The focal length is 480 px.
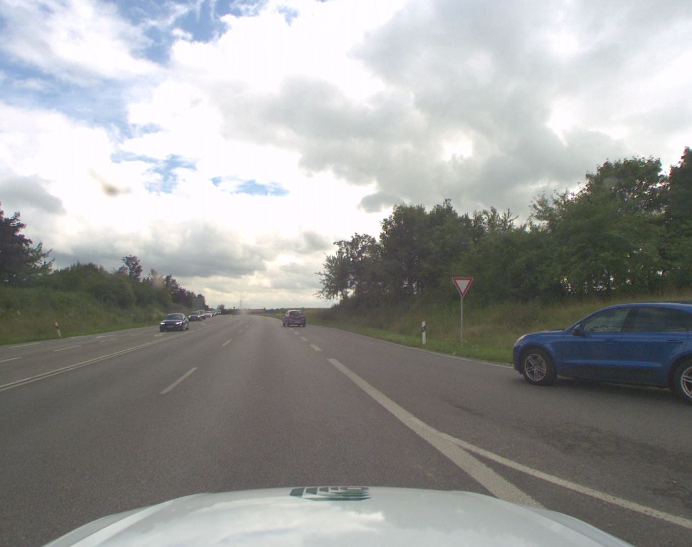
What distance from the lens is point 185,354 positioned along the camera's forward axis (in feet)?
56.1

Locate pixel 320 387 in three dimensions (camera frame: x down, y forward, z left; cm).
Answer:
(221, 925, 52)

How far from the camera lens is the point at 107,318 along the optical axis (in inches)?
1992

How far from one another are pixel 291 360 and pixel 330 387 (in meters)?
5.07

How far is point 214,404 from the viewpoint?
25.2 ft

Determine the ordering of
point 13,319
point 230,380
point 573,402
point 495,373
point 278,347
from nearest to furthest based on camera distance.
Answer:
point 573,402 < point 230,380 < point 495,373 < point 278,347 < point 13,319

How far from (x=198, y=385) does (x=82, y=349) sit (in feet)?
44.9

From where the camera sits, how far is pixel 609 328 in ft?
28.6

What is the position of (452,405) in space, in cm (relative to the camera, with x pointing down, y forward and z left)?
(201, 737, -163)

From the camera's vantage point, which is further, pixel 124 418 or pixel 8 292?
pixel 8 292

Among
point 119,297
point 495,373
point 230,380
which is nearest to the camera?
point 230,380

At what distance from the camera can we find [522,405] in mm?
7357

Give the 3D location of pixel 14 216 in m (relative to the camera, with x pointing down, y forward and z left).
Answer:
(-4.28, 36.32, 25.65)

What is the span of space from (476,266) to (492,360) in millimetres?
19122

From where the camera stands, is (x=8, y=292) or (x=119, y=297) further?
(x=119, y=297)

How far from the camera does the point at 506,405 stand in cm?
737

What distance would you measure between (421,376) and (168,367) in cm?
698

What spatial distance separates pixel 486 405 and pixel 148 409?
17.3ft

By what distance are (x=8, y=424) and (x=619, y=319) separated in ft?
32.2

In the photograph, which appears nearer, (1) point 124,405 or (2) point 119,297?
(1) point 124,405

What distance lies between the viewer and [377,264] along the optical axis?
4240 cm

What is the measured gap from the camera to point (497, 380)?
10106mm

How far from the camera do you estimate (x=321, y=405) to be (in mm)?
7548
